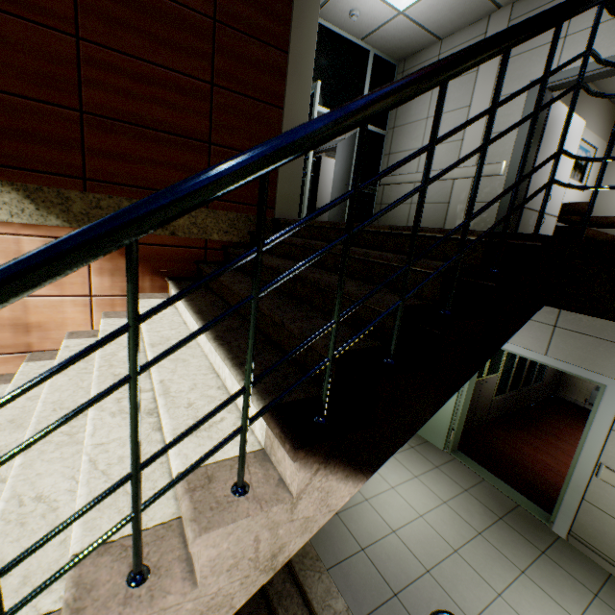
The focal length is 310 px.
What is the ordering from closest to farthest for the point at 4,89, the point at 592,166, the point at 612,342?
the point at 4,89
the point at 612,342
the point at 592,166

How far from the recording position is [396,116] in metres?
6.11

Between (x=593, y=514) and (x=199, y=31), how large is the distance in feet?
21.8

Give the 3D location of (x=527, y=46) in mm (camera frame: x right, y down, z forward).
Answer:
(2973, -3533, 4164)

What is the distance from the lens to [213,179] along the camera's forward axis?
64 centimetres

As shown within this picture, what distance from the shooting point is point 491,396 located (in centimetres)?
608

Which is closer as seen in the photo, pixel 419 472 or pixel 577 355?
pixel 577 355

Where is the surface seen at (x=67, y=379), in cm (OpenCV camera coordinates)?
(-158, 47, 203)

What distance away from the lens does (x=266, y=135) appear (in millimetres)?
3209

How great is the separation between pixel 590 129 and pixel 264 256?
797 centimetres

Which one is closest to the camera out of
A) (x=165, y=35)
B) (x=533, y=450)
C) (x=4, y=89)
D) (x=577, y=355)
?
(x=4, y=89)

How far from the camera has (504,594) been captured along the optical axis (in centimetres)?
320

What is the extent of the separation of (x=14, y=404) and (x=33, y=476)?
1.02 m

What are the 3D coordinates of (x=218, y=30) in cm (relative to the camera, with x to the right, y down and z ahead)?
(-80, -249, 276)

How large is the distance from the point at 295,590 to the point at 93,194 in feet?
13.9

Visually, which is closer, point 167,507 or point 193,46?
point 167,507

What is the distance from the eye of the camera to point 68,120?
2416 mm

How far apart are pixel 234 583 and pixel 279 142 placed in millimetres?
1188

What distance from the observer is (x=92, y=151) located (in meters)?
2.54

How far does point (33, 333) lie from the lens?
266 centimetres

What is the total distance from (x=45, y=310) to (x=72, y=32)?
218 centimetres

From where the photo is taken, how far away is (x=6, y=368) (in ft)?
8.61

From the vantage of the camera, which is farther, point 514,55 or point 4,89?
point 514,55
